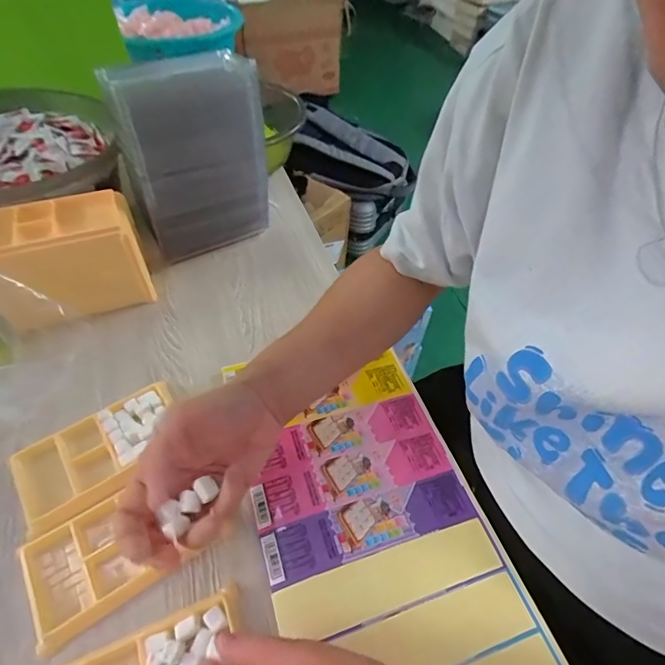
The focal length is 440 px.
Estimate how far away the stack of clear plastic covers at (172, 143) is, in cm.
49.1
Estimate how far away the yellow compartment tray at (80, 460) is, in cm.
36.6
